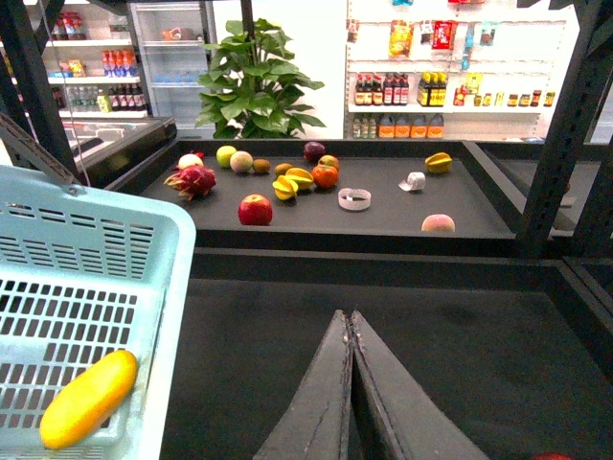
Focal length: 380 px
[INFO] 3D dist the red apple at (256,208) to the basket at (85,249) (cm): 59
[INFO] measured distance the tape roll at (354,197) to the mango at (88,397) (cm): 90
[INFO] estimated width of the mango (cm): 6
